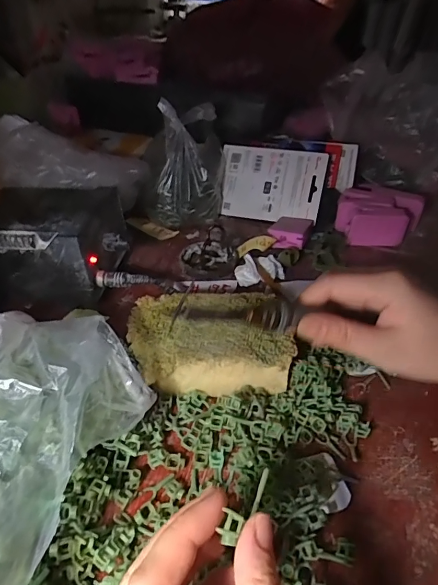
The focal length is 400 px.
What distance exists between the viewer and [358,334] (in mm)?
268

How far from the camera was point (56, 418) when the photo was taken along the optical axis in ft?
0.831

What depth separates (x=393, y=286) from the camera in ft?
0.875

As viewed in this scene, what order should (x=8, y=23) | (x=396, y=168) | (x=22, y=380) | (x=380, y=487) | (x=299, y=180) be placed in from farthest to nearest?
1. (x=8, y=23)
2. (x=396, y=168)
3. (x=299, y=180)
4. (x=380, y=487)
5. (x=22, y=380)

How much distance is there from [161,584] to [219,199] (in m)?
0.496

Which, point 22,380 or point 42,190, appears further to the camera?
point 42,190

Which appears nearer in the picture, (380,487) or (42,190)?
(380,487)

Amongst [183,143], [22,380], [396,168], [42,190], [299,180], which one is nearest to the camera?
[22,380]

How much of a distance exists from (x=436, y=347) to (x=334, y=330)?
0.065 meters

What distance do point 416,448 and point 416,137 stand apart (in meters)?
0.539

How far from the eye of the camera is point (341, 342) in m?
0.270

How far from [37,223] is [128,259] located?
127 mm

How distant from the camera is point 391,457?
310 mm

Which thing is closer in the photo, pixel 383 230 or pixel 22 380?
pixel 22 380

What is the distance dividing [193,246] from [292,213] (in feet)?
0.530

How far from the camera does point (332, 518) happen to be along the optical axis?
273mm

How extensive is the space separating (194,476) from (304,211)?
0.402 metres

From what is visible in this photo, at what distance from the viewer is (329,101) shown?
0.664 m

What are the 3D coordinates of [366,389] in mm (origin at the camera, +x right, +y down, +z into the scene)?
(130, 86, 356)

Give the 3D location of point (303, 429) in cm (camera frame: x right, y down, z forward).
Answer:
(6.6, 10.7, 31.4)

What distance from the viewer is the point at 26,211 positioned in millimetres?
411

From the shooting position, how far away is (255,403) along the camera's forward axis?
323mm

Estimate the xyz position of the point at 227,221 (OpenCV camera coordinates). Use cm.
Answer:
(1.2, -10.7, 60.4)
